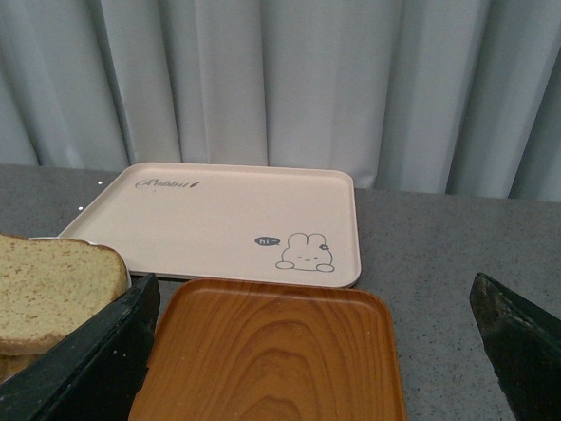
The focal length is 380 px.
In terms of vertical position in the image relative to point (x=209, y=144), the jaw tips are further down.
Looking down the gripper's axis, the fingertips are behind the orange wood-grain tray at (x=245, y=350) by 0.16 m.
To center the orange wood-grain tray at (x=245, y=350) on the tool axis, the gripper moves 0.04 m left and 0.23 m down.
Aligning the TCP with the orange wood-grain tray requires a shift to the left.
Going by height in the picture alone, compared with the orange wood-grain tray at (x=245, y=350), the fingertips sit higher.
